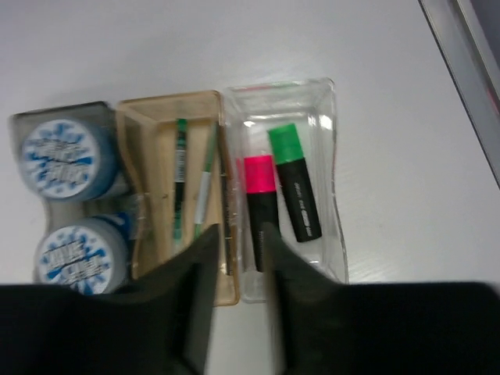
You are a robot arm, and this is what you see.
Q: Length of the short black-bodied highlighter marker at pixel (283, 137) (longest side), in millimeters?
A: About 104mm
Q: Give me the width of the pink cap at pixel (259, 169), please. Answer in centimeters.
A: About 2.5cm
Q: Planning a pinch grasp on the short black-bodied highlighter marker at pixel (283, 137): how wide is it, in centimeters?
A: About 2.5cm
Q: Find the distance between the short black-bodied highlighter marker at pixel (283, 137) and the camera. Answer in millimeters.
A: About 274mm
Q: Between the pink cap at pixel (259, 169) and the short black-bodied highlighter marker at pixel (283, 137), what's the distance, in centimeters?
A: About 3.6cm
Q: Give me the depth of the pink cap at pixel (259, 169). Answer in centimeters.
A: About 27.4cm
